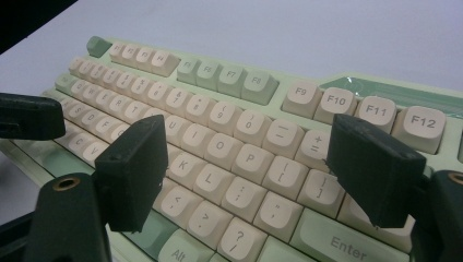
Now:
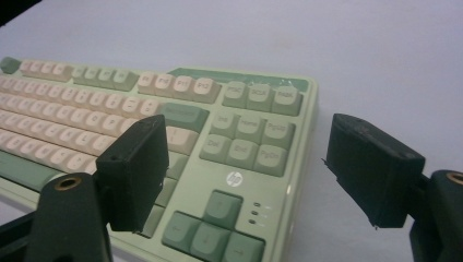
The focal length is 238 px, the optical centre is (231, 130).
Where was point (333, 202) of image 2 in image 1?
out of view
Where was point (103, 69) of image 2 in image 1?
[224, 66]
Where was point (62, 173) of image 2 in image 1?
[178, 231]
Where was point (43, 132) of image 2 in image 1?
hidden
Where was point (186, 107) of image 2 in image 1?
hidden
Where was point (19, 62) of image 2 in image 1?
[108, 44]
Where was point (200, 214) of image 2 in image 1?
out of view
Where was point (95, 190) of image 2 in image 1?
on the gripper
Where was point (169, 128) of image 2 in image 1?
hidden
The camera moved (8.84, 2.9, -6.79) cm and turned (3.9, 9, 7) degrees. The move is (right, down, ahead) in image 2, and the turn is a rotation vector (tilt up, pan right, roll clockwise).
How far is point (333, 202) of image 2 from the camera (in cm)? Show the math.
Match in image 1: out of view, so can't triangulate
Estimated depth ~ 15.7 cm
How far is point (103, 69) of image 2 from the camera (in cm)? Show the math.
Match in image 1: (224, 66)
Lens distortion: small
Without the rotation = (224, 66) rotated by (-3.9, -9, -7) degrees = (180, 86)
Shift in x = 180 - 103 = 77 px
Pixels from centre = 180 - 231 = -51 px
Depth = (focal length * move right - pixels from centre * move ahead) / shift = (238 * 8.84 - (-51) * (-6.79)) / 77 = (2103.92 - 346.29) / 77 = 1757.63 / 77 = 22.8 cm
